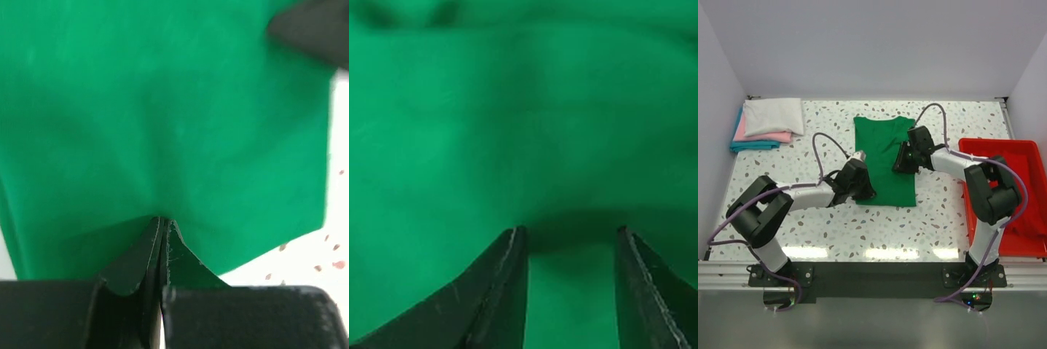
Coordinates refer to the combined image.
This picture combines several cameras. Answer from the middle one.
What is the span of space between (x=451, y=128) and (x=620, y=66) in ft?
0.161

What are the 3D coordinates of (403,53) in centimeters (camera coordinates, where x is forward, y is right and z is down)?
(16.0, -3.1, -3.2)

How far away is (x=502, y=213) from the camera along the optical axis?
0.536ft

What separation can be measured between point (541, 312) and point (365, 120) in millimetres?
74

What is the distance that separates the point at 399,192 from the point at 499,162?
0.126 ft

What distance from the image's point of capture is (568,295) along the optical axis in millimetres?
164

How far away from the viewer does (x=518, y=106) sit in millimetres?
148

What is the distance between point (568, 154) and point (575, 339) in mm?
56

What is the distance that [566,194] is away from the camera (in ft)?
0.495

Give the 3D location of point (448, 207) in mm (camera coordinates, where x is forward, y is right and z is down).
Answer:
(172, -21, 9)

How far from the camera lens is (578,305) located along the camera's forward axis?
164mm

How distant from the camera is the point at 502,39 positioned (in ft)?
0.473

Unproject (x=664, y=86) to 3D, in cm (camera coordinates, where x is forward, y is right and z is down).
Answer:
(12.9, 3.1, -1.9)

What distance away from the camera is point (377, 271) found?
0.202 metres

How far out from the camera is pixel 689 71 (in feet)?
0.412

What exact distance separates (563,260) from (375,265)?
7.1cm

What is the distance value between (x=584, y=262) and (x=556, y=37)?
0.058 metres

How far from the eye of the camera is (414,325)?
8.8 centimetres
